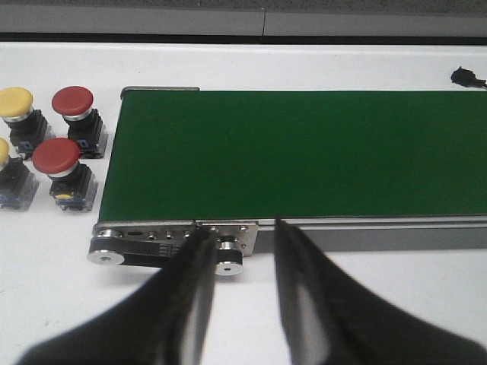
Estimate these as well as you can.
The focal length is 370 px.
Input: If horizontal pixel positions are counted from the image's right edge, is the red button at column 73, row 100's value larger or smaller than the gripper's?
Output: Larger
Input: Rotating the image by a full turn, which half holds the yellow button at column 16, row 99, left or right?
Output: Left
